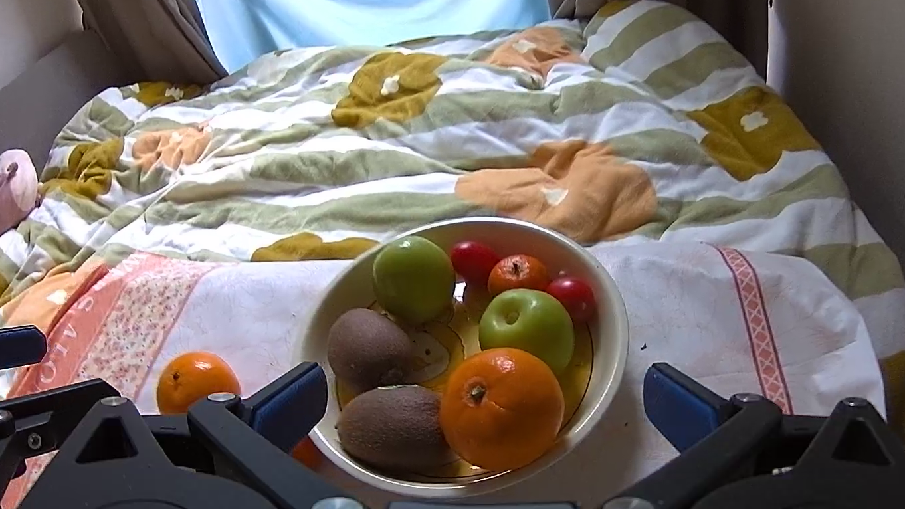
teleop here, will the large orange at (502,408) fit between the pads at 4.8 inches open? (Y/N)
Y.

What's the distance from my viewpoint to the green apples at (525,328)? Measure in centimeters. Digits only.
25.3

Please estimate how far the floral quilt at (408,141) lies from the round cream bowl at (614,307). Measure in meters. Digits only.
0.658

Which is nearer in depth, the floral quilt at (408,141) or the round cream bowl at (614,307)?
round cream bowl

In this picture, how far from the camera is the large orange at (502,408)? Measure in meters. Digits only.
0.204

